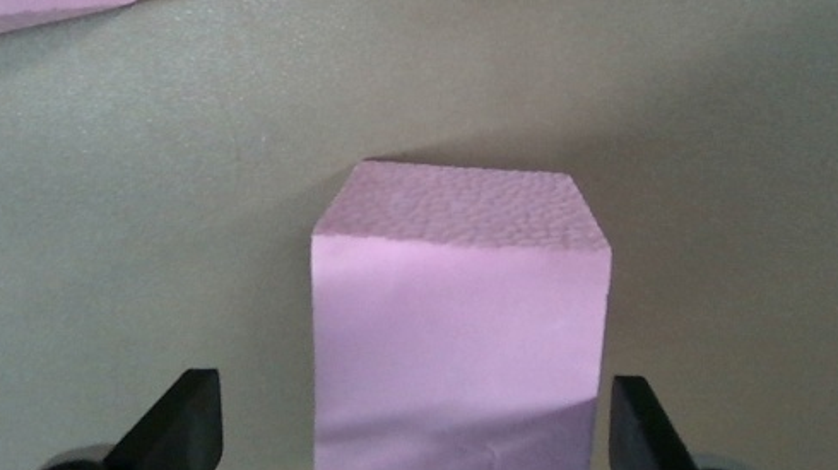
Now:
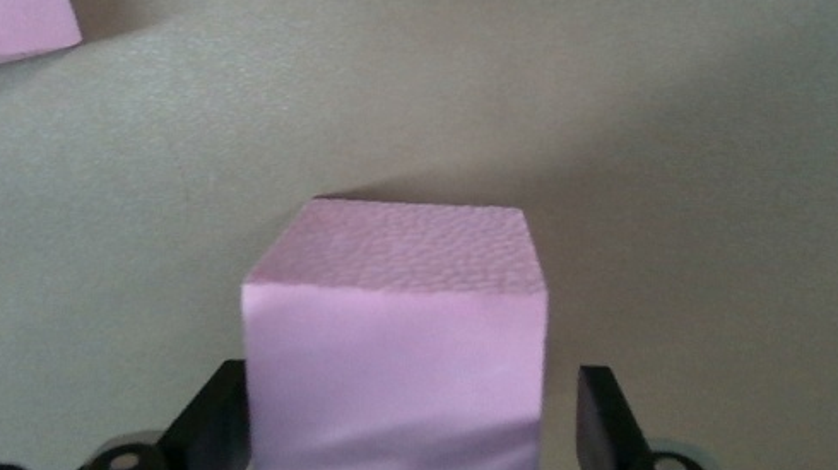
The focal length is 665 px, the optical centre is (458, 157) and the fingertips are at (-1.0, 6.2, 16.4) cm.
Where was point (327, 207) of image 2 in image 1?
[379, 168]
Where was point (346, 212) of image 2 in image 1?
[399, 173]
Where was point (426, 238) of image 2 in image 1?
[482, 198]
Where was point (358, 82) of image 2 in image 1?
[411, 46]
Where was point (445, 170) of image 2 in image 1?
[493, 135]
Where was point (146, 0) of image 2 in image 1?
out of view
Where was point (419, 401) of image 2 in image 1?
[481, 354]
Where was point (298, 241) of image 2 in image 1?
[358, 198]
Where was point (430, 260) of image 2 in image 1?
[490, 218]
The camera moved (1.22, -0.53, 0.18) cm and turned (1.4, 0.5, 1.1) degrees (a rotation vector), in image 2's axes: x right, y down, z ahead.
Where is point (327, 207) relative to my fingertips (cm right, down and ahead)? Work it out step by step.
In image 1: (379, 168)
Lens distortion: small
With the camera's turn undone = (379, 168) rotated by (-1.4, -0.5, -1.1) degrees = (373, 186)
Disparity in x = 373 - 327 = 46 px
Pixels from centre = 373 - 458 = -85 px
Depth = (focal length * move right - pixels from centre * move ahead) / disparity = (665 * 1.22 - (-85) * 0.18) / 46 = (811.3 - (-15.3)) / 46 = 826.6 / 46 = 18.0 cm
Right of the camera = (x - centre x) * depth / focal length = (327 - 458) * 18.0 / 665 = -3.5 cm
Down from the camera = (y - centre y) * depth / focal length = (207 - 157) * 18.0 / 665 = 1.4 cm
From the fingertips = (right, down, depth) - fingertips = (-3.5, 1.4, 18.0) - (-1.0, 6.2, 16.4) = (-2.5, -4.8, 1.6) cm
Would the fingertips close on that exact spot? no
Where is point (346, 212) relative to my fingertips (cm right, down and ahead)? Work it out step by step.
In image 1: (399, 173)
Lens distortion: small
With the camera's turn undone = (399, 173) rotated by (-1.4, -0.5, -1.1) degrees = (394, 190)
Disparity in x = 394 - 346 = 48 px
Pixels from centre = 394 - 458 = -64 px
Depth = (focal length * move right - pixels from centre * move ahead) / disparity = (665 * 1.22 - (-64) * 0.18) / 48 = (811.3 - (-11.52)) / 48 = 822.82 / 48 = 17.1 cm
Right of the camera = (x - centre x) * depth / focal length = (346 - 458) * 17.1 / 665 = -2.9 cm
Down from the camera = (y - centre y) * depth / focal length = (212 - 157) * 17.1 / 665 = 1.4 cm
From the fingertips = (right, down, depth) - fingertips = (-2.9, 1.4, 17.1) - (-1.0, 6.2, 16.4) = (-1.9, -4.8, 0.7) cm
Would the fingertips close on that exact spot? no
